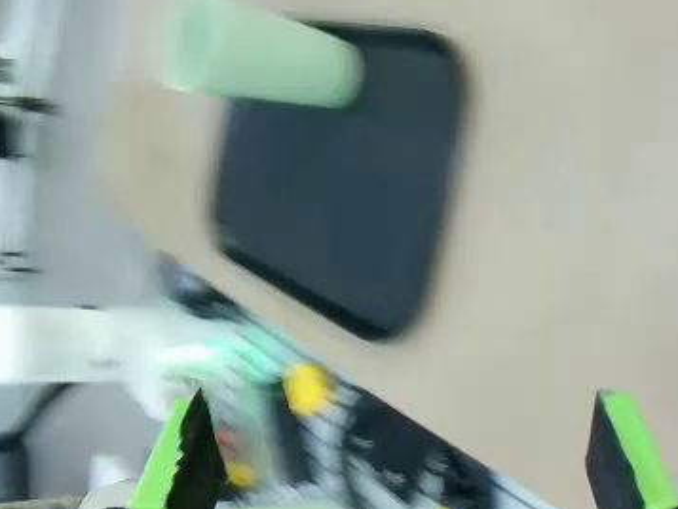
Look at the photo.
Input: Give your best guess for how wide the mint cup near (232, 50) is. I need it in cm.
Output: 7.2 centimetres
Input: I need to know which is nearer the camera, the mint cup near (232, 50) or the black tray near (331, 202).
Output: the mint cup
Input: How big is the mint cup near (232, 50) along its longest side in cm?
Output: 17.7 centimetres
